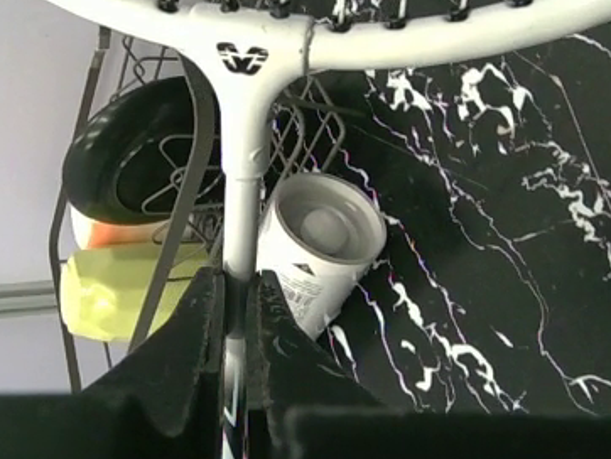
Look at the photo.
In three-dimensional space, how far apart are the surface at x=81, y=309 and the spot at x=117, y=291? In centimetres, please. It comes to 3.0 centimetres.
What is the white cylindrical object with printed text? It is a white can or canister with a recessed end.
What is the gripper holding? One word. Racket
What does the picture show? A gripper holds a white racket-like object above a black marbled surface, with a white canister and a wire basket of items nearby.
